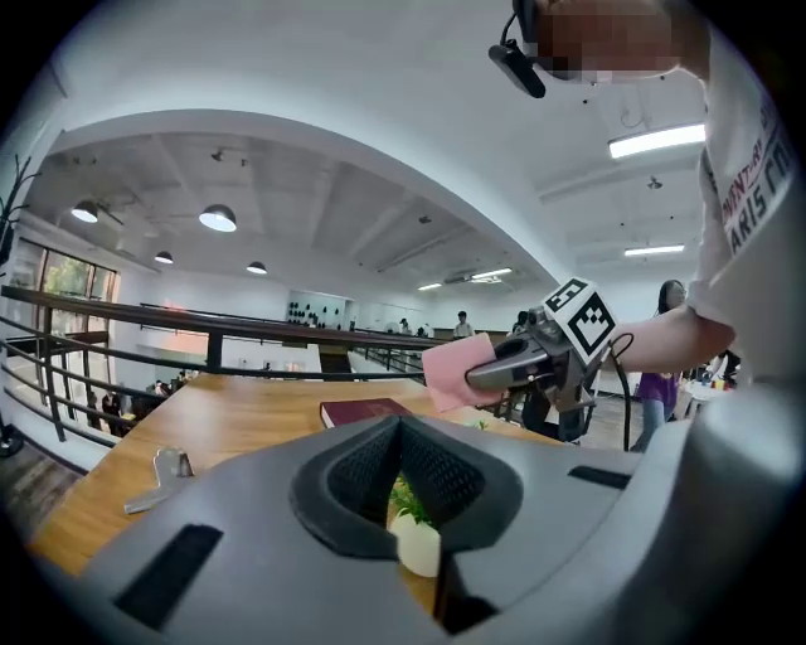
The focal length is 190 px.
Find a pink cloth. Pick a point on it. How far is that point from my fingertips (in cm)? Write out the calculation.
Where the fingertips would meet: at (412, 410), depth ≈ 11.0 cm
Pink cloth: at (446, 363), depth ≈ 26.0 cm
Ahead = object depth - fingertip depth = 26.0 - 11.0 = 15.0 cm
Right of the fingertips ≈ 5.8 cm
Down from the fingertips ≈ 0.3 cm
Total distance = √(ahead² + right² + down²) = √(15.0² + 5.8² + 0.3²) = 16.1 cm
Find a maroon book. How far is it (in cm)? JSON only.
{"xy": [336, 413], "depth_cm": 42.5}
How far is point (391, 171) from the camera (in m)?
1.087
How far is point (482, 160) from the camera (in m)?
1.572
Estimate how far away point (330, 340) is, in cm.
89.0
